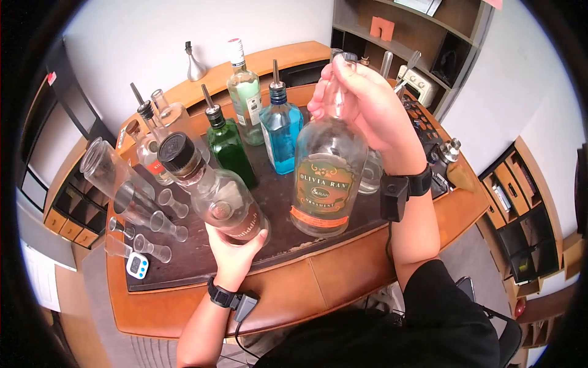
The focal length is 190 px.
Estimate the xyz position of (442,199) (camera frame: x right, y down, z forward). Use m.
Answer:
(0.390, 0.024, 0.426)

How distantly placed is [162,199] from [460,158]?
2.980ft

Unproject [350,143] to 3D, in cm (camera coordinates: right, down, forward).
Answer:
(5.5, -5.5, 21.1)

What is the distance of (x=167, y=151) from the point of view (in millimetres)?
119

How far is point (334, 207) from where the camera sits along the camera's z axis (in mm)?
224

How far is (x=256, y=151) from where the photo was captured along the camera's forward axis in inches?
20.30

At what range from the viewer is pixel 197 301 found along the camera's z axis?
316 millimetres

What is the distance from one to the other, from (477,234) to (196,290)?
1.879 meters

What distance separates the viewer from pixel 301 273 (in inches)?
14.20

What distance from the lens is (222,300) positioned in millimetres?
273

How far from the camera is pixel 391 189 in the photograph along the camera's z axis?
0.189 meters

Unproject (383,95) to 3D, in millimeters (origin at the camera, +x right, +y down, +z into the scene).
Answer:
(79, -95, 159)

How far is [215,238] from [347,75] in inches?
11.82

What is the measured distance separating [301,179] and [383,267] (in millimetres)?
284

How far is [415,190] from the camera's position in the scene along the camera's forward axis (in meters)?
0.214

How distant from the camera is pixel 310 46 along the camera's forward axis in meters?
1.308
